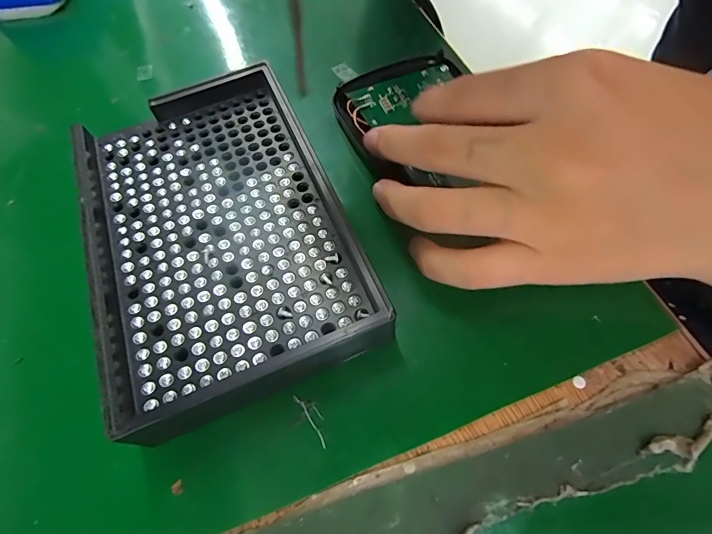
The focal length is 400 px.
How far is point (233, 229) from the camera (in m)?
0.146
